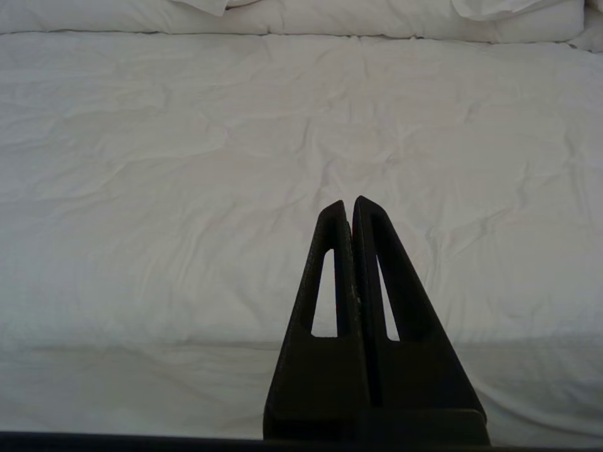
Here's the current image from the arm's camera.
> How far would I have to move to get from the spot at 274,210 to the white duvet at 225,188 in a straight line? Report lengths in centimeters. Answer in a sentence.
The distance of the spot at 274,210 from the white duvet at 225,188 is about 8.6 centimetres.
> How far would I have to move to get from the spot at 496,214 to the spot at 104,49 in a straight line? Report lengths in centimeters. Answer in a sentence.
The distance of the spot at 496,214 from the spot at 104,49 is about 94.1 centimetres.
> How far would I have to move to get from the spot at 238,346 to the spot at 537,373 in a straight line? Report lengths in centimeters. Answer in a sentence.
The distance of the spot at 238,346 from the spot at 537,373 is about 34.4 centimetres.
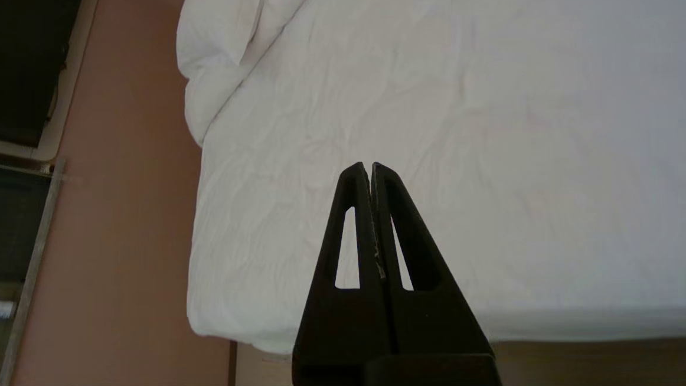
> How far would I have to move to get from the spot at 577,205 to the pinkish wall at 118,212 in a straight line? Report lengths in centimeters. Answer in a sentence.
The distance of the spot at 577,205 from the pinkish wall at 118,212 is about 223.5 centimetres.
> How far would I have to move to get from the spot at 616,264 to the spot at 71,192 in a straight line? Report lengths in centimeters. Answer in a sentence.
The distance of the spot at 616,264 from the spot at 71,192 is about 232.7 centimetres.
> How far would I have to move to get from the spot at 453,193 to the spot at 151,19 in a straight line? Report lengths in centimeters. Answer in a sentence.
The distance of the spot at 453,193 from the spot at 151,19 is about 276.8 centimetres.
